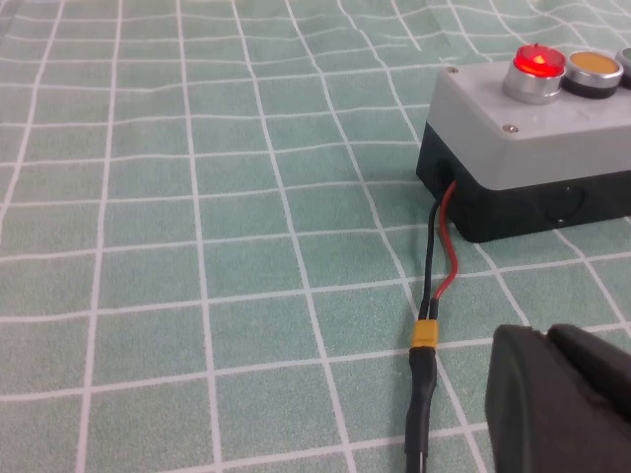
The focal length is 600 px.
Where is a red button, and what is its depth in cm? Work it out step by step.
Location: (542, 61)
Opposite edges: (516, 53), (563, 68)
Span in the image = √((563 - 516)² + (68 - 53)²) = 49 px
True span ≈ 2.3 cm
Distance = focal length · true span / span in the image = 600 · 2.3 / 49 = 28.2 cm
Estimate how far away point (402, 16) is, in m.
0.524
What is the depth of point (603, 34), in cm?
51.8
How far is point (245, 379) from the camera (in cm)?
24.6
